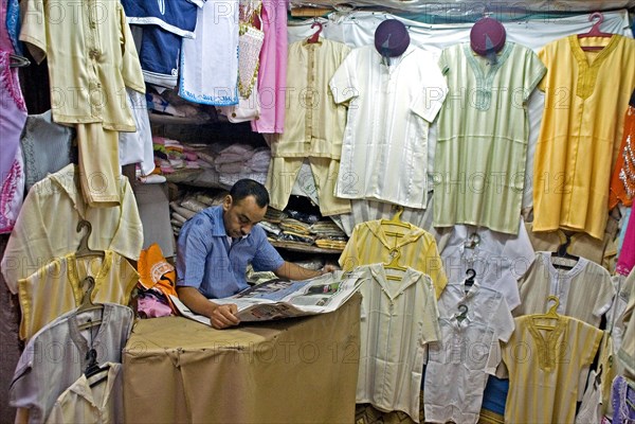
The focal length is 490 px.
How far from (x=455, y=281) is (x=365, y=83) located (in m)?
1.21

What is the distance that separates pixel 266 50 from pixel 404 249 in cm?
132

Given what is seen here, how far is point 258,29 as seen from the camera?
2.56 meters

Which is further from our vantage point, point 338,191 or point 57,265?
point 338,191

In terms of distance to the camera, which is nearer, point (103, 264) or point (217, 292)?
point (103, 264)

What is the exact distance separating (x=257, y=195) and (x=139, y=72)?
654 mm

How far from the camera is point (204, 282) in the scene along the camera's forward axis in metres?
2.12

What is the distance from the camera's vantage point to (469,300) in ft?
9.00

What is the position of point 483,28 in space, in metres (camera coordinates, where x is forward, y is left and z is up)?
(2.54, -0.85, 0.95)

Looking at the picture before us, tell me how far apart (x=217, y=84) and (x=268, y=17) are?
609 millimetres

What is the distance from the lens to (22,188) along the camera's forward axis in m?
1.45

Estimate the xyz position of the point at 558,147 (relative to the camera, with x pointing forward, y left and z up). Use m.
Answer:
(2.48, -1.21, 0.32)

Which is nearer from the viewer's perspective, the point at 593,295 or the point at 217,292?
the point at 217,292

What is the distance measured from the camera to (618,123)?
241 cm

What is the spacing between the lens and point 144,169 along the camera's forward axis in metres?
1.99

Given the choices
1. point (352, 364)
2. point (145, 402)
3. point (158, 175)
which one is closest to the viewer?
point (145, 402)

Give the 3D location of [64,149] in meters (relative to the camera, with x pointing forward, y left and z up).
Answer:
(1.58, 0.81, 0.20)

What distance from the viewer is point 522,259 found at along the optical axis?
2.61 meters

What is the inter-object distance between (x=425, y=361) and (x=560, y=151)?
4.44ft

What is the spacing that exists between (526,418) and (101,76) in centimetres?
262

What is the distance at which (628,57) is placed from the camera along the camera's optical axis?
238 centimetres

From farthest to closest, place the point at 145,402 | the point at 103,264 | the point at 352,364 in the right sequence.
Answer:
the point at 352,364, the point at 103,264, the point at 145,402

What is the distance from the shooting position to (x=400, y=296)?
2.72 metres
